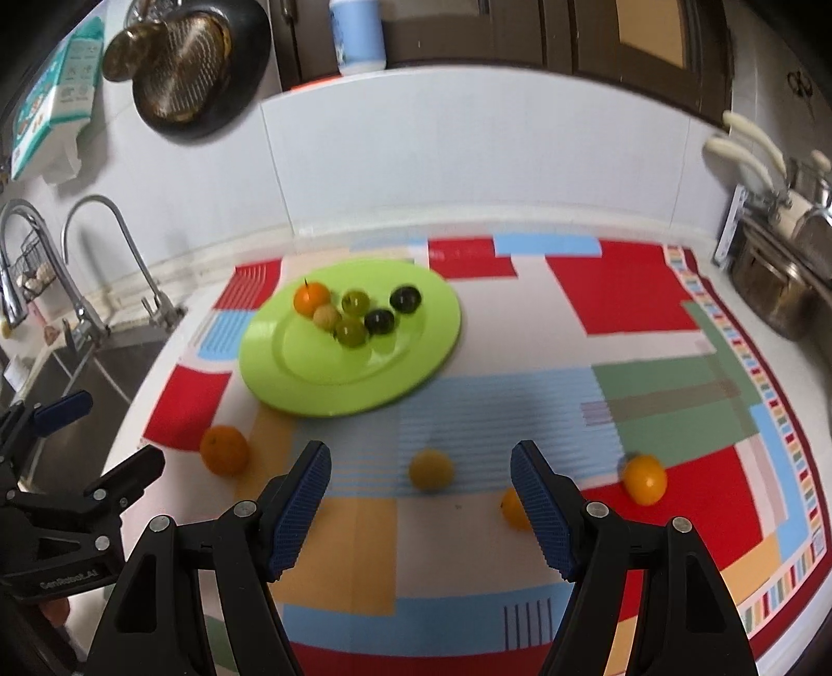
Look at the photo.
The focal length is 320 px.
[request] Which is farther out, the lime green plate or the yellow fruit? Answer in JSON.
[reply] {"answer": "lime green plate"}
[request] Tell me how wide the yellow fruit is. Measure in millimeters. Answer in JSON.
[reply] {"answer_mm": 29}
[request] Estimate how far from the lens the large orange is. Measure in millimeters. Answer in JSON.
[reply] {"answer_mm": 193}
